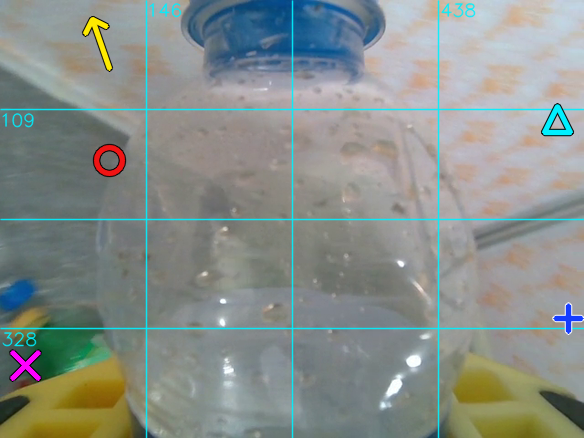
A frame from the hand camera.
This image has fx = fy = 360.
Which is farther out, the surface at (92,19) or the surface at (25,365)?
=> the surface at (92,19)
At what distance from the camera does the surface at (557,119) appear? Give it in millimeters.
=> 528 millimetres
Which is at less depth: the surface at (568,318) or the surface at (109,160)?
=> the surface at (109,160)
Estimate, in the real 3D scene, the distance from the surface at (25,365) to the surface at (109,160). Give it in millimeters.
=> 265 millimetres
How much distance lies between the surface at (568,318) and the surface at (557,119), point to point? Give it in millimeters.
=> 339 millimetres
